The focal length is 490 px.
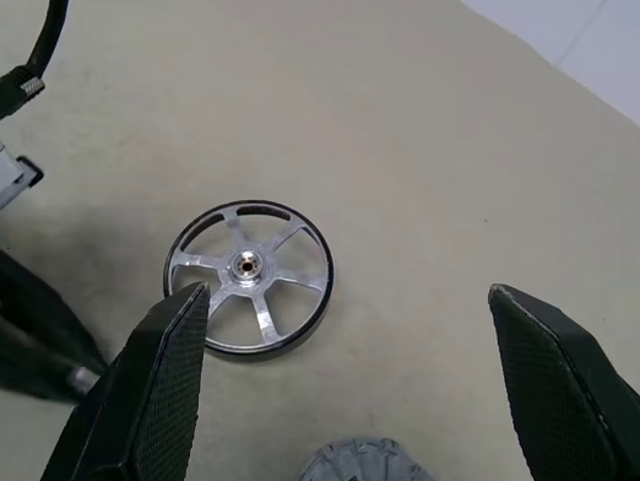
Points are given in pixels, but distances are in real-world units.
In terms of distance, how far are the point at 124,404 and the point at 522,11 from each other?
1.749 ft

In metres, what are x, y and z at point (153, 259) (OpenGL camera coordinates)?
(-0.088, -0.010, -0.251)

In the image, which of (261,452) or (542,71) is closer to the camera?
(261,452)

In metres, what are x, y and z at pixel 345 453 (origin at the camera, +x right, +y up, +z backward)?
(0.010, -0.082, -0.189)

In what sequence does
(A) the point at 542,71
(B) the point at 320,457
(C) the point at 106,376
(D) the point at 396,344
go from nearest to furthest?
(C) the point at 106,376, (B) the point at 320,457, (D) the point at 396,344, (A) the point at 542,71

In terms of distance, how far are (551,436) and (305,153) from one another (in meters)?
0.269

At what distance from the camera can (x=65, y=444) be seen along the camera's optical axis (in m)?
0.064

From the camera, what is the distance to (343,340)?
0.254 m

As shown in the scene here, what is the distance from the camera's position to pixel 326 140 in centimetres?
34.2

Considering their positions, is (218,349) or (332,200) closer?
(218,349)

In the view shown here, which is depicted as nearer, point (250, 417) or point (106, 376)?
point (106, 376)

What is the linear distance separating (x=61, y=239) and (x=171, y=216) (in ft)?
0.190

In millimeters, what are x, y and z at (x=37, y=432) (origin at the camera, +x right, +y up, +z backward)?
(-112, -76, -186)

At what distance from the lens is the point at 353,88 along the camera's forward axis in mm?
388

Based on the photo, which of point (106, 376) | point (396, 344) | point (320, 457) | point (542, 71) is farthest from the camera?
point (542, 71)

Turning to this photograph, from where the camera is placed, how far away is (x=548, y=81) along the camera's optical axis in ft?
1.588

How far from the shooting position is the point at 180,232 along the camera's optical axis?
26.5 cm

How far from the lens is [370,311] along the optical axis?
0.882 ft

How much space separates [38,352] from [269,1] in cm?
38.1

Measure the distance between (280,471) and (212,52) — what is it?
1.007 ft

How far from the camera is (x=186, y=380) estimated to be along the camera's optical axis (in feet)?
0.284

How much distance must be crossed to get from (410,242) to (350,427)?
0.122m

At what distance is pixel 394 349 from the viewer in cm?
26.0
